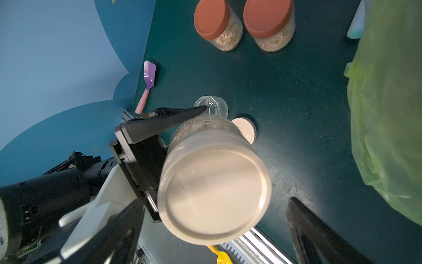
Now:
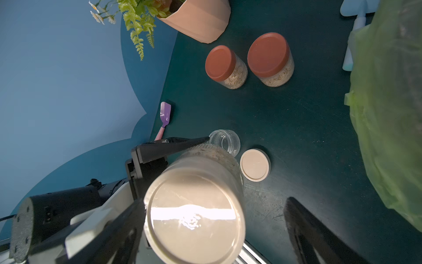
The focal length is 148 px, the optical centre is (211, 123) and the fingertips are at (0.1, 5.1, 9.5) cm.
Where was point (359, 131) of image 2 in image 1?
[353, 106]
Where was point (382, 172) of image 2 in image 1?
[370, 150]
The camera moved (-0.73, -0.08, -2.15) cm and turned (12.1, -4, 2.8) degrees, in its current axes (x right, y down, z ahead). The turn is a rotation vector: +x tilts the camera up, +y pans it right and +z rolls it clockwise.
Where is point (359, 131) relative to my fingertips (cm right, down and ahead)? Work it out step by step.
In image 1: (353, 106)
Lens distortion: small
Without the rotation = (353, 106) rotated by (-12.1, 4, -2.8) degrees = (373, 130)
Disparity in x = 373 - 359 = 14 px
Pixels from centre = 373 - 211 = 162 px
Depth = (focal length × move right - pixels from centre × move ahead) / disparity = (148 × (-0.73) - 162 × (-2.15)) / 14 = (-108.04 - (-348.3)) / 14 = 240.26 / 14 = 17.2 cm
Right of the camera = (x - centre x) × depth / focal length = (359 - 211) × 17.2 / 148 = 17.2 cm
Down from the camera = (y - centre y) × depth / focal length = (131 - 123) × 17.2 / 148 = 0.9 cm
Offset = (right, down, depth) - fingertips = (17.2, 0.9, 17.2) - (0.1, 5.1, 9.5) = (17.1, -4.2, 7.7) cm
Between the fingers? no
